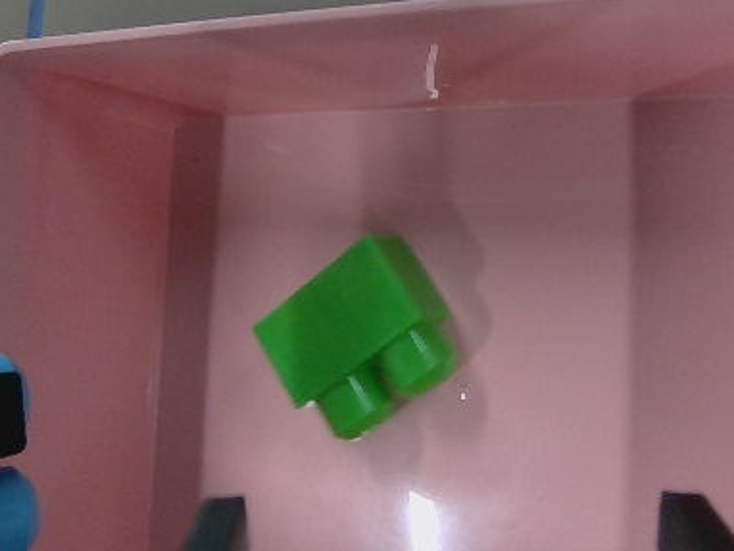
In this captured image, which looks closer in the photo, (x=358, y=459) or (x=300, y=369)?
(x=300, y=369)

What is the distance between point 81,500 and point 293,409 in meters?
0.09

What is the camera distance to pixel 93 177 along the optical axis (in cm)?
37.5

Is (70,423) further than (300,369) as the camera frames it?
Yes

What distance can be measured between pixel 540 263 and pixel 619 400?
5.7 cm

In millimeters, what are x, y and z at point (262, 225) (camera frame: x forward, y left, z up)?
(393, 46, 22)

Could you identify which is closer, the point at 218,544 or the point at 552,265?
the point at 218,544

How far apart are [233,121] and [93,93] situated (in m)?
0.06

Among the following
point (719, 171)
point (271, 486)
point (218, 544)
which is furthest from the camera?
point (271, 486)

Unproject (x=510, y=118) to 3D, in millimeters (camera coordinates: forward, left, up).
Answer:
(344, -56, 61)

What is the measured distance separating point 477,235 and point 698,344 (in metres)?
0.09

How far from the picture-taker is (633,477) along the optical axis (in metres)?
0.32

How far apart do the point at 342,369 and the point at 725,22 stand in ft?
0.59

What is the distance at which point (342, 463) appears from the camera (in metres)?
0.38

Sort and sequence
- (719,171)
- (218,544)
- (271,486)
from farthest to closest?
(271,486) > (719,171) > (218,544)

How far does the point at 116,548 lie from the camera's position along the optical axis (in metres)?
0.40

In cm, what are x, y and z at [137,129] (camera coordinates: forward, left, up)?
(39.5, 10.2, 6.5)

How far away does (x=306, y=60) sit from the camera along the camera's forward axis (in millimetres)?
307

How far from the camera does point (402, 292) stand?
12.88 inches

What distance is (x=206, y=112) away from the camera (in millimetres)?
400

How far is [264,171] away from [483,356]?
5.00 inches

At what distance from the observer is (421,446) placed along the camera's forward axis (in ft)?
1.18

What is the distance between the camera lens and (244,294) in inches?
15.60
